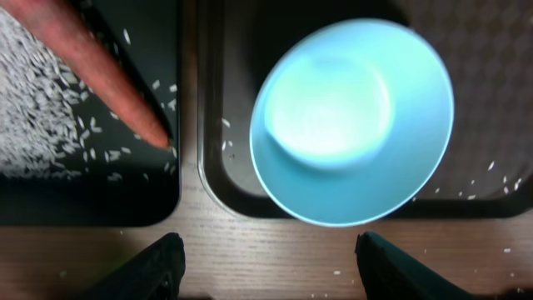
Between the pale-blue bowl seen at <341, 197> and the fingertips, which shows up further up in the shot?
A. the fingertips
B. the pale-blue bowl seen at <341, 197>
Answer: B. the pale-blue bowl seen at <341, 197>
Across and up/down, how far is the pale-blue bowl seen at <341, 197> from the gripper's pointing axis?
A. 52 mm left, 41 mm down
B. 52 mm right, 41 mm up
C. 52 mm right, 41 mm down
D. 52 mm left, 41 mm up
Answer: C. 52 mm right, 41 mm down
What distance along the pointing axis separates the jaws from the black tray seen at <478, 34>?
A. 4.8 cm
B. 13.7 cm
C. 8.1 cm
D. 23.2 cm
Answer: B. 13.7 cm
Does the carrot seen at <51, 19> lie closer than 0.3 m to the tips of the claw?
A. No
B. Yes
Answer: B. Yes
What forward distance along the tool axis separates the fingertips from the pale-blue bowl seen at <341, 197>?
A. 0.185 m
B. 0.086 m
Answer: B. 0.086 m
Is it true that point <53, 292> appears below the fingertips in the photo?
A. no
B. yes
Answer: B. yes
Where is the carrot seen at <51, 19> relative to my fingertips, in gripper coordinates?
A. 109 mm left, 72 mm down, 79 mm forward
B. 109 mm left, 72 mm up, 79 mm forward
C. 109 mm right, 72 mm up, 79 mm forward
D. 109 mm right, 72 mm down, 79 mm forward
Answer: B. 109 mm left, 72 mm up, 79 mm forward
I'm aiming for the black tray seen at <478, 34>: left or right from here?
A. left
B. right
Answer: B. right
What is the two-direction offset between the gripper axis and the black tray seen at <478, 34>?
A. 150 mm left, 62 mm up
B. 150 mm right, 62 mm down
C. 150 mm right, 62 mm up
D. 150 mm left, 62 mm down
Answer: C. 150 mm right, 62 mm up
